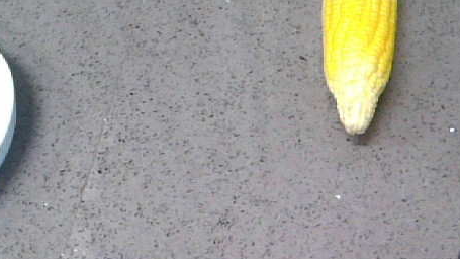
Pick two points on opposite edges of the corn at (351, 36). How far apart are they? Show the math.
Actual size ≈ 4.4 cm
Edges: (323, 35), (394, 39)
Size in the image = √((394 − 323)² + (39 − 35)²) = 71 px
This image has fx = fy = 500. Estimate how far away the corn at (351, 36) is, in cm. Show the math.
Distance = focal length × actual size / size in the image = 500 × 4.4 / 71 = 31.0 cm
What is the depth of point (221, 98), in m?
0.329
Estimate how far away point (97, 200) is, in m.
0.289
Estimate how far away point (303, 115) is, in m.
0.322
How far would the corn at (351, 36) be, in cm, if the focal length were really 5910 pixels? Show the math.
Distance = focal length × actual size / size in the image = 5910 × 4.4 / 71 = 366.3 cm
